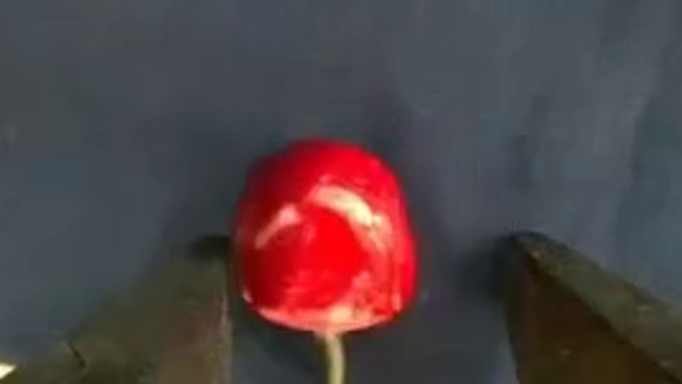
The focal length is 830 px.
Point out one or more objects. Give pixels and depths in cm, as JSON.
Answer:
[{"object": "small red stemmed cherry", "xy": [327, 237], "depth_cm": 9.9}]

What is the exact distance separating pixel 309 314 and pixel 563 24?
4.6 centimetres

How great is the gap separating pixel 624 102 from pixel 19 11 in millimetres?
77

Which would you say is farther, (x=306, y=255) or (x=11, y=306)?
(x=11, y=306)

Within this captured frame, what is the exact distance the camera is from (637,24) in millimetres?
99

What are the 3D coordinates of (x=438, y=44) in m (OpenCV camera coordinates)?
(0.012, -0.018, 0.101)

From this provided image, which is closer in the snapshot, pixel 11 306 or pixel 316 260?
pixel 316 260

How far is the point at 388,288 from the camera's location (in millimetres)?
103

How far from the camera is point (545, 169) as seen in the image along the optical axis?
0.350 feet

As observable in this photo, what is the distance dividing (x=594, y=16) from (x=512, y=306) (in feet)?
0.120

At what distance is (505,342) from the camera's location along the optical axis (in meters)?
0.116

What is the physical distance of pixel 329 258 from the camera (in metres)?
0.099

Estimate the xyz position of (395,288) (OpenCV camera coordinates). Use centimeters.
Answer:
(0.7, 1.2, 10.4)

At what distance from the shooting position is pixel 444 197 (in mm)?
109

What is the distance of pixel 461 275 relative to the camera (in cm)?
11.3

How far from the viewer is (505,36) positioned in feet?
0.329

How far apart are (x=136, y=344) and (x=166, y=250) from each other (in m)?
0.042
